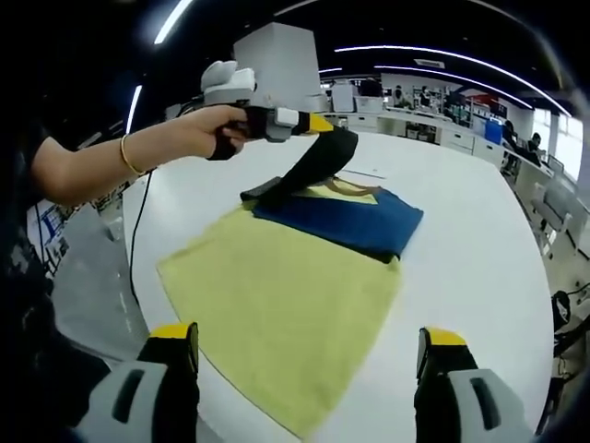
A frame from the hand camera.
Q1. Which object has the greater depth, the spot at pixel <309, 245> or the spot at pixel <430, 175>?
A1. spot at pixel <430, 175>

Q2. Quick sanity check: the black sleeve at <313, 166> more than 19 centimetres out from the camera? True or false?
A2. True.

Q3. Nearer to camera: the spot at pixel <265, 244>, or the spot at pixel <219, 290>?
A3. spot at pixel <219, 290>

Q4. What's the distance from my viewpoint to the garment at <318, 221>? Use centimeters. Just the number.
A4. 33.0

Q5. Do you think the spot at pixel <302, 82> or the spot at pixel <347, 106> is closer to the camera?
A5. spot at pixel <347, 106>

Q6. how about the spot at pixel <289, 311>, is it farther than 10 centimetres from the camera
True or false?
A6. True.

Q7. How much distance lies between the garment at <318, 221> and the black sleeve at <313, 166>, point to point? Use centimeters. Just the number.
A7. 9.4

